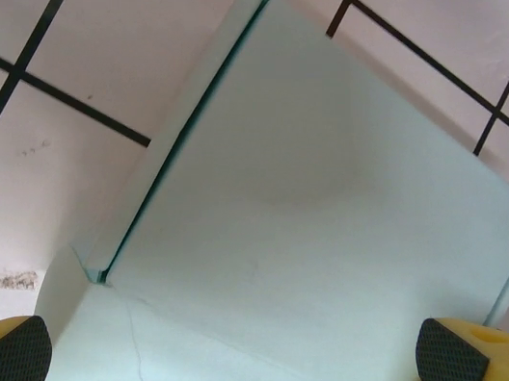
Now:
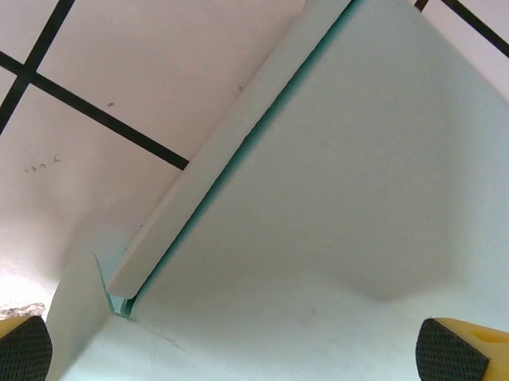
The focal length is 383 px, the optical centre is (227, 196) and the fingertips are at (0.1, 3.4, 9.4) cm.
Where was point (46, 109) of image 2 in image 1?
[35, 101]
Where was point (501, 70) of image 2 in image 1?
[409, 63]
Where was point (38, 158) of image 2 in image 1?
[28, 144]
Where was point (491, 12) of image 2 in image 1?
[396, 17]
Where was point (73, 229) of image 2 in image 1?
[62, 204]
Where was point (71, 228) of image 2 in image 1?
[60, 203]
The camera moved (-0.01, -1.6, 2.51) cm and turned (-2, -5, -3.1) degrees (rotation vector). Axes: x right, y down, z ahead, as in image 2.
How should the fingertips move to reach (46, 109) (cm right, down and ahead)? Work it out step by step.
Match in image 1: (35, 101)
Lens distortion: small
Corrected for the turn = (35, 101) rotated by (2, 5, 3.1) degrees = (79, 81)
Parallax in x = 79 - 46 = 33 px
Pixels from centre = 79 - 227 = -148 px
Depth = (focal length * move right - pixels from centre * move ahead) / parallax = (383 * (-0.01) - (-148) * 2.51) / 33 = (-3.83 - (-371.48)) / 33 = 367.65 / 33 = 11.1 cm
Right of the camera = (x - centre x) * depth / focal length = (46 - 227) * 11.1 / 383 = -5.2 cm
Down from the camera = (y - centre y) * depth / focal length = (109 - 196) * 11.1 / 383 = -2.5 cm
Offset = (right, down, depth) - fingertips = (-5.2, -2.5, 11.1) - (0.1, 3.4, 9.4) = (-5.3, -5.9, 1.7) cm
Between the fingers? no
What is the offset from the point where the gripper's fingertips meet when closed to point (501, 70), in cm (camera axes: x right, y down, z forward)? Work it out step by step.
Match in image 1: (409, 63)
Lens distortion: small
Corrected for the turn = (409, 63) rotated by (2, 5, 3.1) degrees = (462, 53)
Parallax in x = 462 - 501 = -39 px
Pixels from centre = 462 - 227 = 235 px
Depth = (focal length * move right - pixels from centre * move ahead) / parallax = (383 * (-0.01) - 235 * 2.51) / (-39) = (-3.83 - 589.85) / (-39) = -593.68 / (-39) = 15.2 cm
Right of the camera: about 11.0 cm
Down from the camera: about -5.1 cm
Offset = (right, down, depth) - fingertips = (11.0, -5.1, 15.2) - (0.1, 3.4, 9.4) = (10.9, -8.5, 5.8) cm
Between the fingers? no
